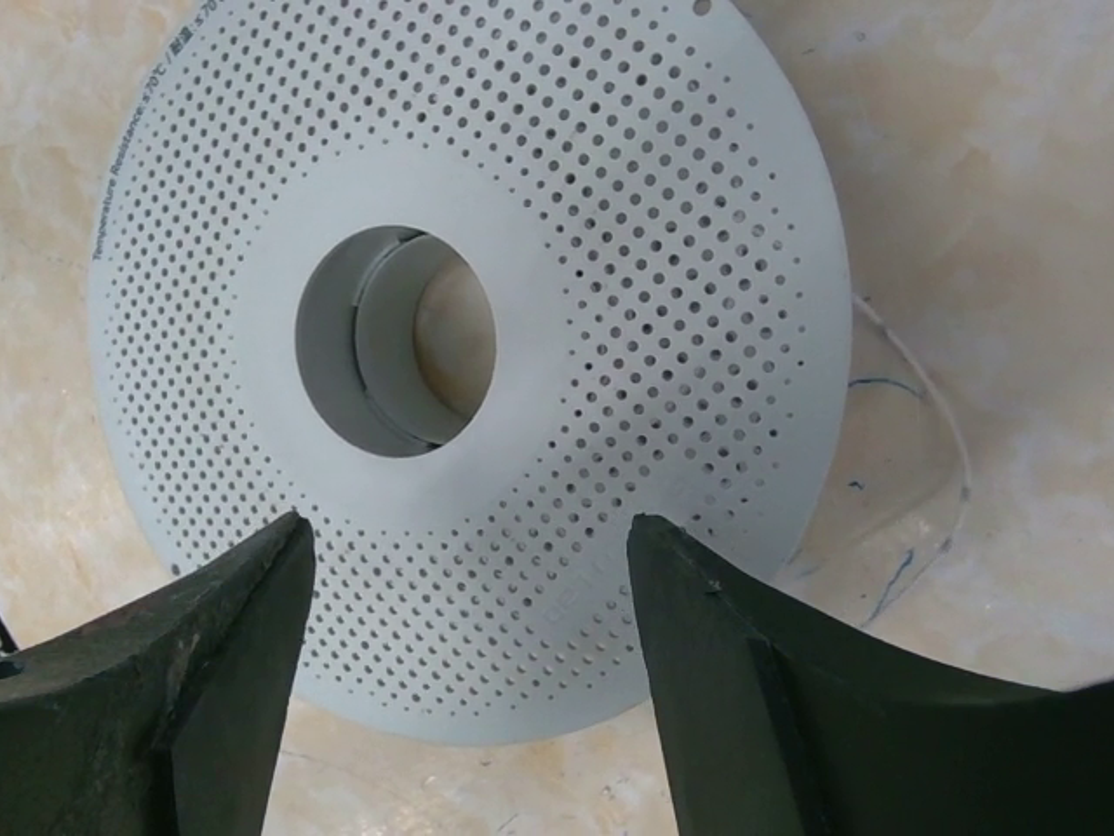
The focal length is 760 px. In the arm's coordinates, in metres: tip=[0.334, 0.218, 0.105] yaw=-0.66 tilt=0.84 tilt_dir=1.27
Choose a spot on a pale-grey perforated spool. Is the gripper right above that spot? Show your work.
Pale-grey perforated spool: at (573, 134)
Going straight down, the gripper lands at: (513, 505)
Gap right in the picture ≈ 0.014 m
Gap up in the picture ≈ 0.079 m
Picture right, in the arm's axes = (cos(yaw), sin(yaw)) = (cos(-0.66), sin(-0.66)) = (0.790, -0.613)
Picture up, in the arm's axes = (-sin(yaw), cos(yaw)) = (0.613, 0.790)
Move = gap right · picture right + gap up · picture up = 0.014 · (0.790, -0.613) + 0.079 · (0.613, 0.790) = (0.059, 0.054) m
Target = tip + move = (0.334, 0.218) + (0.059, 0.054) = (0.393, 0.272) m
Length of the move = √(0.059² + 0.054²) = 0.080 m
Lined up (within 0.02 m)? 0.080 ≥ 0.02, so no
